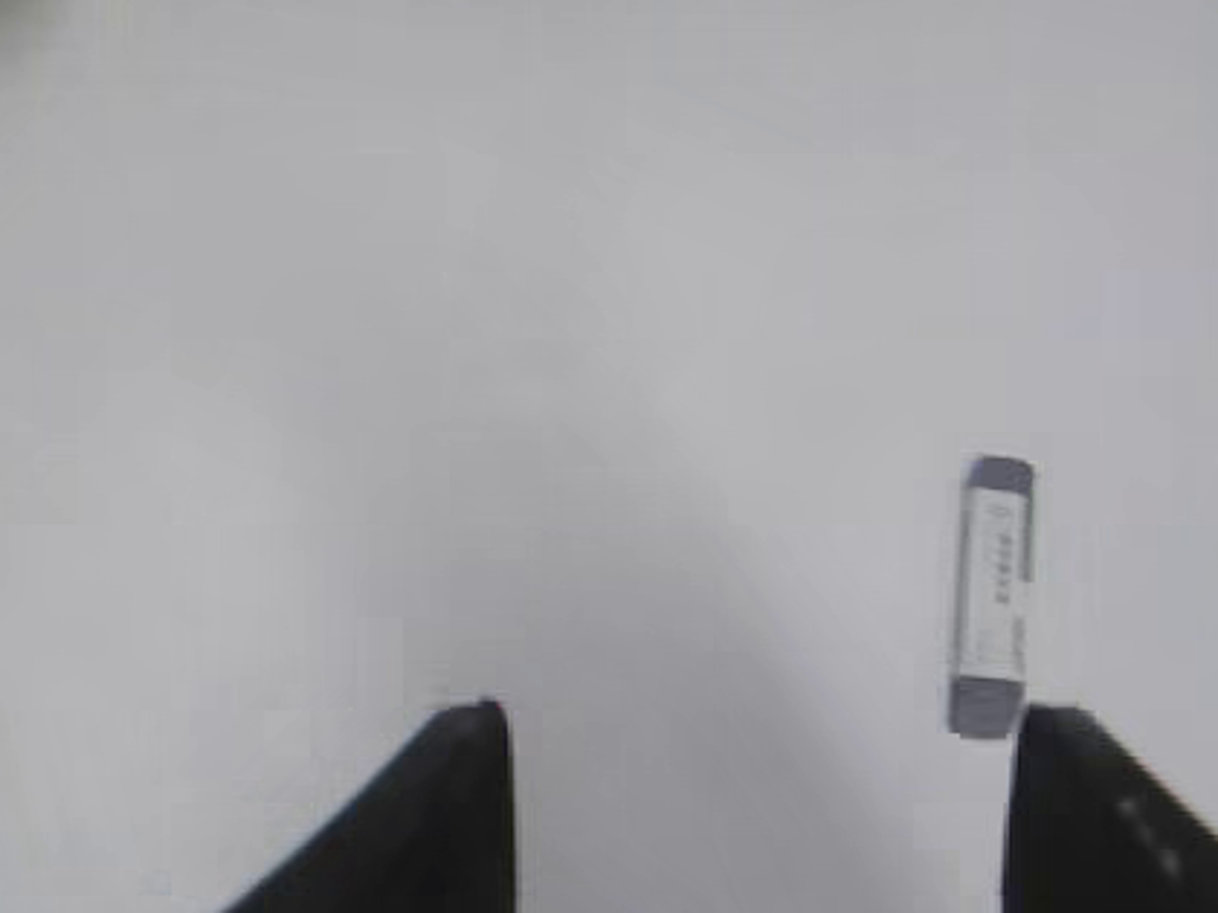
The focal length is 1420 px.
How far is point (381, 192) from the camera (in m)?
0.33
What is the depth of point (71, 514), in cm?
29.7
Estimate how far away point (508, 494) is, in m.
0.31
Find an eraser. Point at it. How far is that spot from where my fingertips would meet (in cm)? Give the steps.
Where the fingertips would meet: at (753, 802), depth: about 12.0 cm
Eraser: at (990, 598), depth: about 31.7 cm
Forward = object depth - fingertip depth = 31.7 - 12.0 = 19.7 cm
Right of the fingertips: about 5.6 cm
Down from the fingertips: about 0.6 cm
Distance = sqrt(forward^2 + right^2 + down^2) = sqrt(19.7^2 + 5.6^2 + 0.6^2) = 20.5 cm
